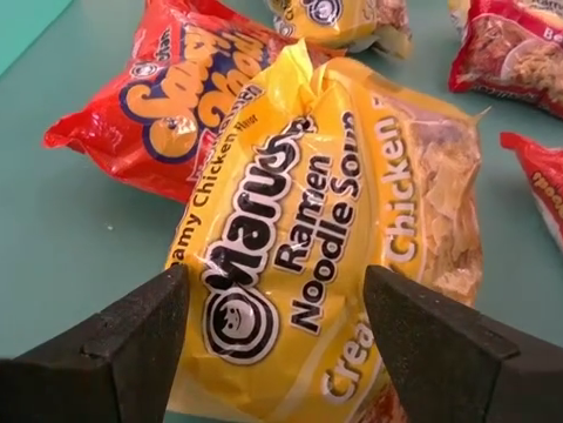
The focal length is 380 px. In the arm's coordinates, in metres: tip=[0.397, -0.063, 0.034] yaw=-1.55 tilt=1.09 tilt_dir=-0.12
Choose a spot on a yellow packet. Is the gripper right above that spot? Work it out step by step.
Yellow packet: pixel (336, 235)
Spot straight below the gripper: (278, 281)
Offset right in the image: about 0.012 m
Offset up in the image: about 0.008 m
Image right, in the arm's axes = (cos(yaw), sin(yaw)) = (cos(-1.55), sin(-1.55)) = (0.021, -1.000)
Image up, in the arm's axes = (-sin(yaw), cos(yaw)) = (1.000, 0.021)
Move = offset right * image right + offset up * image up = 0.012 * (0.021, -1.000) + 0.008 * (1.000, 0.021) = (0.008, -0.012) m
New position = tip + move = (0.397, -0.063) + (0.008, -0.012) = (0.405, -0.075) m
Length of the move = sqrt(0.008^2 + (-0.012)^2) = 0.014 m
Lined up (within 0.02 m)? 0.014 < 0.02, so yes
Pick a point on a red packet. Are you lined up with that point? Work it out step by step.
Red packet: pixel (182, 100)
Spot straight below the gripper: (278, 281)
Offset right in the image: about -0.037 m
Offset up in the image: about 0.072 m
Image right, in the arm's axes = (cos(yaw), sin(yaw)) = (cos(-1.55), sin(-1.55)) = (0.021, -1.000)
Image up, in the arm's axes = (-sin(yaw), cos(yaw)) = (1.000, 0.021)
Move = offset right * image right + offset up * image up = -0.037 * (0.021, -1.000) + 0.072 * (1.000, 0.021) = (0.071, 0.039) m
New position = tip + move = (0.397, -0.063) + (0.071, 0.039) = (0.468, -0.024) m
Length of the move = sqrt(0.071^2 + 0.039^2) = 0.081 m
Lined up (within 0.02 m)? 0.081 >= 0.02, so no
